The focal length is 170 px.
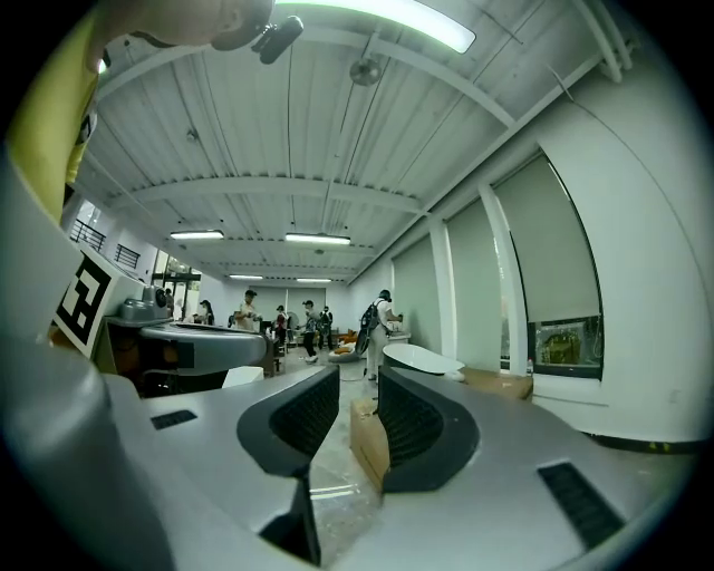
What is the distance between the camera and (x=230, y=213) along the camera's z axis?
95.51 inches

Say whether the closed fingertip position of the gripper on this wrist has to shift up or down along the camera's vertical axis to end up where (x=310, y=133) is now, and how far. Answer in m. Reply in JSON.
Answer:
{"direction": "up", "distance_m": 1.607}

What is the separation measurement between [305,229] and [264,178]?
143.9 cm

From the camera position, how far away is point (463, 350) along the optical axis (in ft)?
6.293

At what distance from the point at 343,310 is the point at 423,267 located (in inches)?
114.98

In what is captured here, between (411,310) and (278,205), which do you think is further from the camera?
(411,310)

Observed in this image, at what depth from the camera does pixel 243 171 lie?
1.674 m

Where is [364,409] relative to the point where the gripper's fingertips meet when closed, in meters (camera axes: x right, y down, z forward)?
(0.046, 0.801, 0.892)

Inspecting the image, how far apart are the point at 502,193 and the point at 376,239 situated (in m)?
2.627

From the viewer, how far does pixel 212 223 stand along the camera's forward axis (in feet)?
8.454

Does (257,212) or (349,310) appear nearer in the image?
(257,212)

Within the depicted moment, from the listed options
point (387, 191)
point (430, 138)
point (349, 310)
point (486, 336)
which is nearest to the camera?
point (430, 138)

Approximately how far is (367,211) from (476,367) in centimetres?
281.1

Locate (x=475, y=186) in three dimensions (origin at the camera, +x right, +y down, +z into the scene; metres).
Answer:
(1.424, -1.194, 1.638)

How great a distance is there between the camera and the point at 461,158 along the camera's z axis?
1559mm

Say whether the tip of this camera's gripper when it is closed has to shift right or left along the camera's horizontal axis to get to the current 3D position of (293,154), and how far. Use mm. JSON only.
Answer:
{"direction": "left", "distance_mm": 732}

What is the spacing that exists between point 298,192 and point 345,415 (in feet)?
9.072

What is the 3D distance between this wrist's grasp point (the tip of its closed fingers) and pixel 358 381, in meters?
3.058

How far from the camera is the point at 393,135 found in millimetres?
1406

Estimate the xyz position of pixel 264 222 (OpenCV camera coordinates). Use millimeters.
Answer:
(-1765, -1178, 2842)

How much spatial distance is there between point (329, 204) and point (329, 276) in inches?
103.72

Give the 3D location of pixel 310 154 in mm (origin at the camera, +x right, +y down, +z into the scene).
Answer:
(-548, -1496, 1614)

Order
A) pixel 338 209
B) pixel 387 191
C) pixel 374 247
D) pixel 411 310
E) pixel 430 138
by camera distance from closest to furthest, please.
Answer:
pixel 430 138 < pixel 387 191 < pixel 338 209 < pixel 411 310 < pixel 374 247

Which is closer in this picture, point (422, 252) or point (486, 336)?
point (486, 336)

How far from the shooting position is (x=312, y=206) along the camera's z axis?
8.422 ft

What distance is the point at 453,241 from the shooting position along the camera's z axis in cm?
221.0

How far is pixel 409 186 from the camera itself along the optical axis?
2.173 meters
